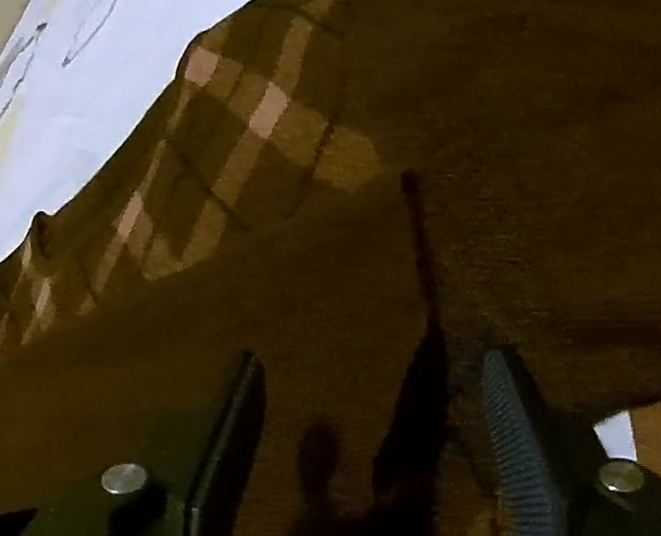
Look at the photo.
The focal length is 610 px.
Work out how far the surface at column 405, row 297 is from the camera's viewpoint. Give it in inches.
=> 5.1 inches or so.
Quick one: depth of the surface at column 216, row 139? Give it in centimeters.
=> 22.1 centimeters.
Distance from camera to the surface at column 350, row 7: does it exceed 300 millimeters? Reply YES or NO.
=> NO
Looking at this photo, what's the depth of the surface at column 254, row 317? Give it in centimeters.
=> About 16.1 centimeters from the camera.
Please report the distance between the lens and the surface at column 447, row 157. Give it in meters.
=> The camera is 0.136 meters from the surface at column 447, row 157.
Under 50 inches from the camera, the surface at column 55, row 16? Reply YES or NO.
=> YES
